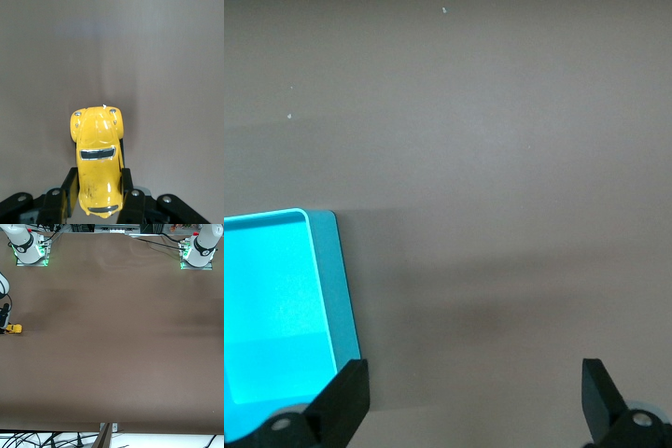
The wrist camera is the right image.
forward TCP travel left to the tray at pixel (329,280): 33.4cm
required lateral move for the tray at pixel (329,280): left
